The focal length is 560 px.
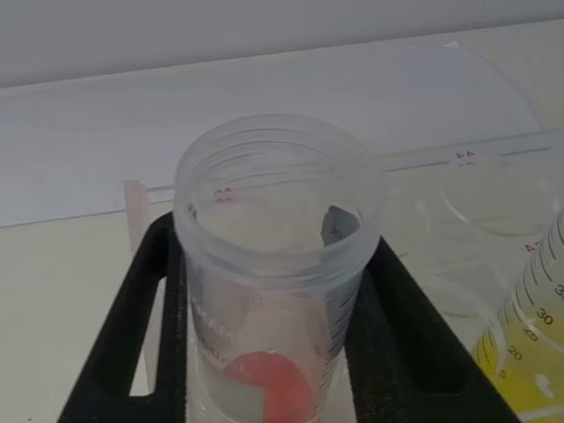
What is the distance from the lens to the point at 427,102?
316mm

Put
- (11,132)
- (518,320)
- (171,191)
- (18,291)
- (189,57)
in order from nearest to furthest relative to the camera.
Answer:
(518,320) → (18,291) → (171,191) → (11,132) → (189,57)

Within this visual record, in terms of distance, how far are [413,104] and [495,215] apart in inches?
3.31

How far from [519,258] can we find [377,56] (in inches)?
6.20

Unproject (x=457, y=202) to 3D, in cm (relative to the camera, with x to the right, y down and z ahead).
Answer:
(7.9, -0.3, 26.5)

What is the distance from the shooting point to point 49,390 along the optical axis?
0.184 m

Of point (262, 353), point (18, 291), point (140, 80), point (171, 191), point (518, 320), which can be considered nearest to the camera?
point (262, 353)

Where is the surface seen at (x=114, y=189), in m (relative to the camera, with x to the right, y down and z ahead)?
(-0.079, -0.011, 0.253)

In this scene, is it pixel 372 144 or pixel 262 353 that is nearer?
pixel 262 353

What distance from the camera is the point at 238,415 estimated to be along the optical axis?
0.395ft

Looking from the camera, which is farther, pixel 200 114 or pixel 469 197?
pixel 200 114

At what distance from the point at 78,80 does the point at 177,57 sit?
6.1cm

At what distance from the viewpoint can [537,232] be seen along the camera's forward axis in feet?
0.838

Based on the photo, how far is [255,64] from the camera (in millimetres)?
333

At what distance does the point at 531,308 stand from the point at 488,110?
0.205 m

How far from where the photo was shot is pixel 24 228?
23.5 cm

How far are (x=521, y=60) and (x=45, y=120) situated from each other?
0.916 ft

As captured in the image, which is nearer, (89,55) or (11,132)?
(11,132)

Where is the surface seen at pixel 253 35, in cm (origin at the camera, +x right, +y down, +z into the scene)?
(-1.8, -10.6, 34.2)

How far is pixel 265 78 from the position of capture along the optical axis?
1.058ft

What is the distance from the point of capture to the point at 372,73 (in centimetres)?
33.3

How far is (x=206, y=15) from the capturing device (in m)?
0.323

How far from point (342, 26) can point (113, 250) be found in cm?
21.2
